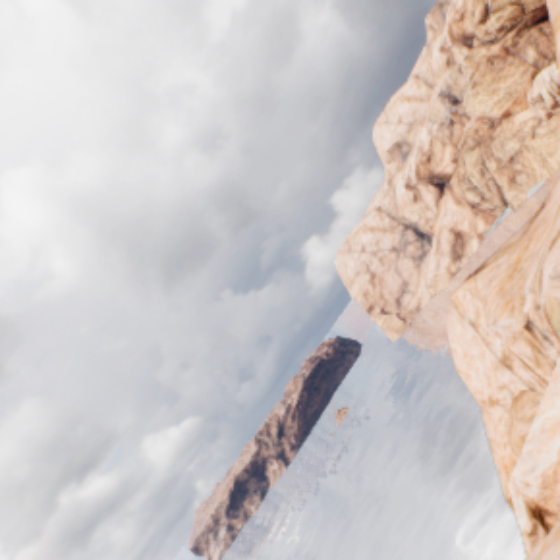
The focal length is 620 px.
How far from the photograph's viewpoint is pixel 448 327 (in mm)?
36919

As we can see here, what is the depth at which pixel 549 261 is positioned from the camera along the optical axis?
19597 millimetres

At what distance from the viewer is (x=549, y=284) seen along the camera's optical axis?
19.2m

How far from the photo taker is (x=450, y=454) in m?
75.2

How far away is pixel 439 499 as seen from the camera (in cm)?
6939

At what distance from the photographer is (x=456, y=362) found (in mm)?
36965

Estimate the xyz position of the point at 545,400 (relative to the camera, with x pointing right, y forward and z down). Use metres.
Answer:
(8.30, 17.83, 3.76)

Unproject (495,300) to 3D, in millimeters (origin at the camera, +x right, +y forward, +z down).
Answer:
(9978, 27118, 1020)

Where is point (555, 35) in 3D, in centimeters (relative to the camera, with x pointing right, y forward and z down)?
(1054, 2332, -902)

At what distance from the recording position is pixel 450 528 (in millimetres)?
61451

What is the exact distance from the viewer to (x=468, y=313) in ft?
111

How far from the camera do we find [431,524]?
66739 mm
